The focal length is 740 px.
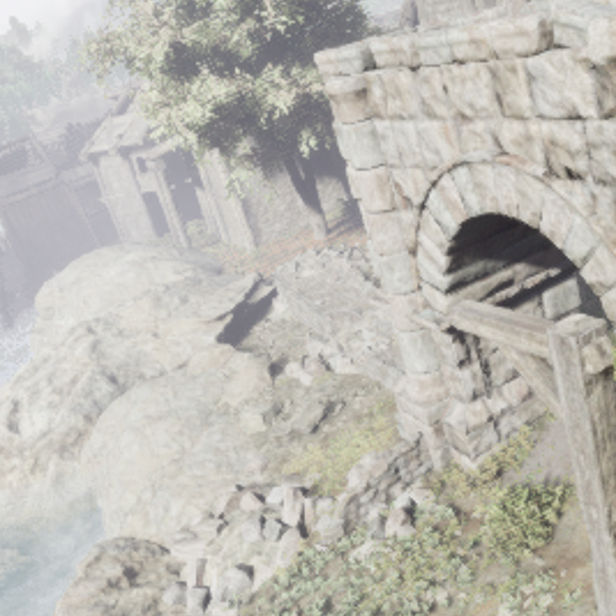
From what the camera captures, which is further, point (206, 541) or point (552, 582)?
point (206, 541)

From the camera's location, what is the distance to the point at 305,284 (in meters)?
23.0

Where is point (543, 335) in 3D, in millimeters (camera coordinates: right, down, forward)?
(1637, 191, 4900)

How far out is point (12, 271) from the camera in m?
65.4

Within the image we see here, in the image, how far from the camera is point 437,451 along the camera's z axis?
11.7 meters

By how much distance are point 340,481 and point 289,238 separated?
22.1 metres

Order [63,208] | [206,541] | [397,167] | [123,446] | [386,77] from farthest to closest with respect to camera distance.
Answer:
[63,208], [123,446], [206,541], [397,167], [386,77]

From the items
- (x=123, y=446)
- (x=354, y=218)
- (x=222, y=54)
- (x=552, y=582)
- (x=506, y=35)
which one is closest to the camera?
(x=506, y=35)

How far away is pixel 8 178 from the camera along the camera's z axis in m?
63.0

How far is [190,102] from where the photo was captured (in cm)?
2247

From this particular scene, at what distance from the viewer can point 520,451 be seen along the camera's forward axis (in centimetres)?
1079

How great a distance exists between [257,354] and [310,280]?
3676 mm

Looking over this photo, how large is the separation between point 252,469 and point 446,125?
8834mm

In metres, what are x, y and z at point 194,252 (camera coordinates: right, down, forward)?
(-5.02, -2.52, 37.38)

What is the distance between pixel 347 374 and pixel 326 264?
828 cm

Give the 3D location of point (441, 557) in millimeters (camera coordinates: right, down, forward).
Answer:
(1899, 3516, 10013)

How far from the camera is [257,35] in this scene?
26.7 m

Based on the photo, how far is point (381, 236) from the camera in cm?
1086

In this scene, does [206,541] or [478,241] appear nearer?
[478,241]

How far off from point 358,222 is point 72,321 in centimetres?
1225

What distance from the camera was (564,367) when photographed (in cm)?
473

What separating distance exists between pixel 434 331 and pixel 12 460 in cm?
1431
